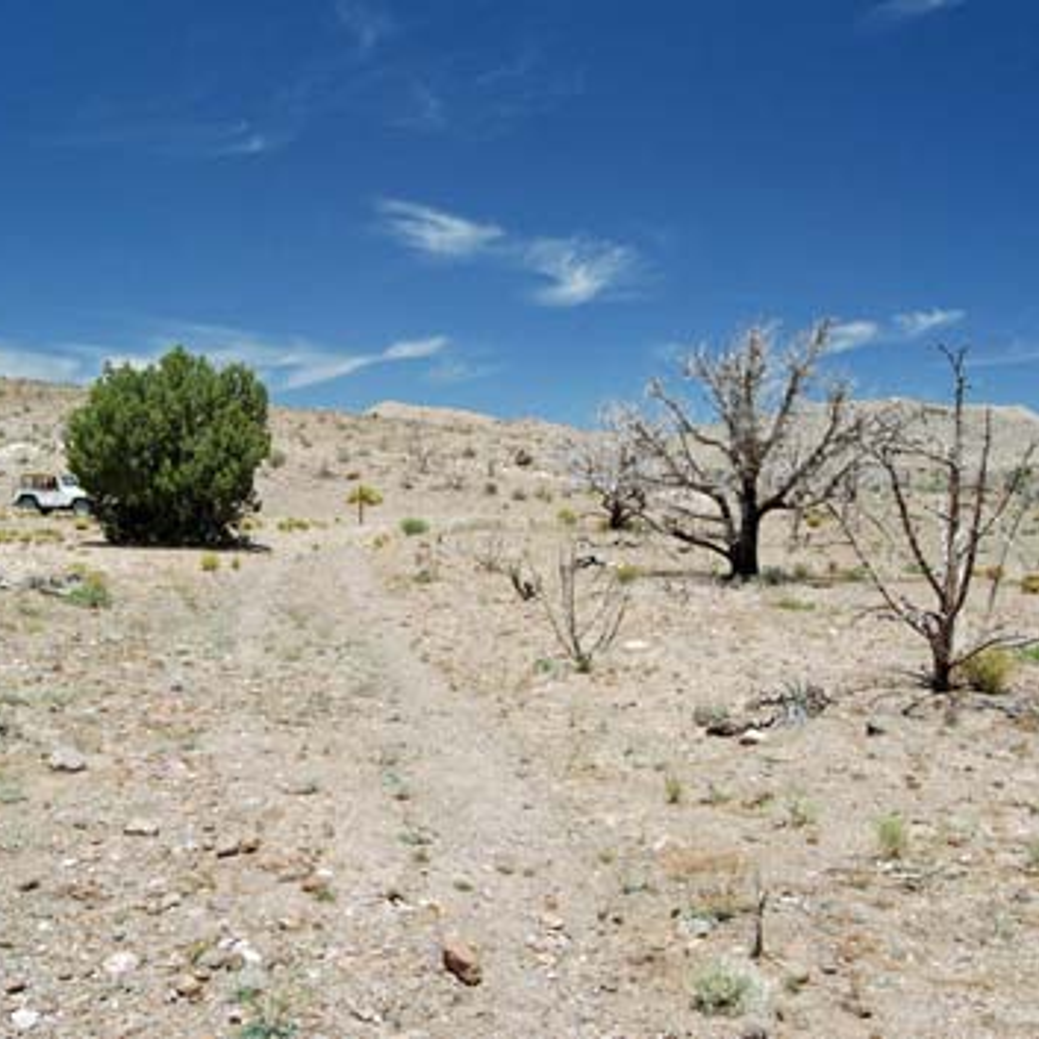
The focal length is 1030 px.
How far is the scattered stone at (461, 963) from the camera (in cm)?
553.9
